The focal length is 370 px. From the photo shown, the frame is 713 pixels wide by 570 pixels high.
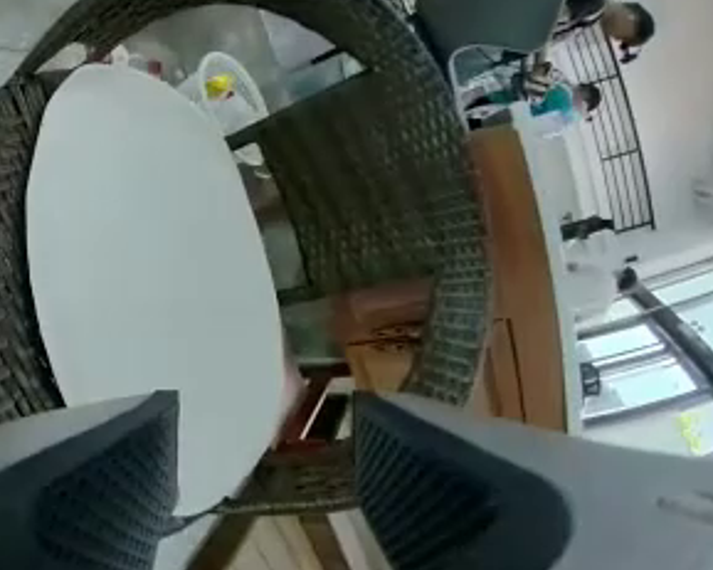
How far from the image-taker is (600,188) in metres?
5.460

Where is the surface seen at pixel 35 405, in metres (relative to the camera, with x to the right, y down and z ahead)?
(-0.192, 0.085, 0.180)

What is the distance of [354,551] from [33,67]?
1.360 meters

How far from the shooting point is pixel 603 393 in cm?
360.6

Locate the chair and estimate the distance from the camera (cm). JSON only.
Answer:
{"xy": [349, 144], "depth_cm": 46.4}

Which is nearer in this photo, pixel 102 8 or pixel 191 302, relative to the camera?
pixel 102 8

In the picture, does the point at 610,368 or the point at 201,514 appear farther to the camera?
the point at 610,368

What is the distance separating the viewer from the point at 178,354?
11.80 inches

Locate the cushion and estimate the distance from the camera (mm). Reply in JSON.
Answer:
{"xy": [127, 292], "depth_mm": 258}

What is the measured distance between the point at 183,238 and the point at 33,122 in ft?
0.563

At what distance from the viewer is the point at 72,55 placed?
0.232 m

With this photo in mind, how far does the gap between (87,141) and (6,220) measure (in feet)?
0.319

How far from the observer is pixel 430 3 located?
0.956m

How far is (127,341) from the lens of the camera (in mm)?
250

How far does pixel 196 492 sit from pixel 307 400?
0.785m

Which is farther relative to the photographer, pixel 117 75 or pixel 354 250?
pixel 354 250

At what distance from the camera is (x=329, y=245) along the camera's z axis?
515mm

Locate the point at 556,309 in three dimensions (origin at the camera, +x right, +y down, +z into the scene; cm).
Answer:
(32.2, 4.6, 59.6)

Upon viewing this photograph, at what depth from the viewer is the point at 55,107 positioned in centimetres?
20.3
